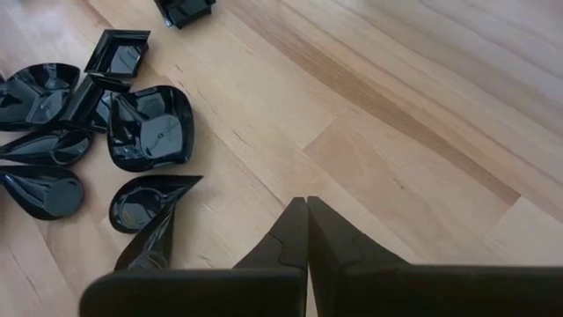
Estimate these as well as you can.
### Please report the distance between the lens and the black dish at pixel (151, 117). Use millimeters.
Approx. 273 millimeters.

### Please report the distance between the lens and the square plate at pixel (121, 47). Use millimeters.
Approx. 329 millimeters.

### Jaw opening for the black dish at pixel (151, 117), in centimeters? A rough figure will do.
Approx. 8 centimeters.

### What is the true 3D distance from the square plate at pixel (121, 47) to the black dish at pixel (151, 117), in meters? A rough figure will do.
Approx. 0.12 meters.

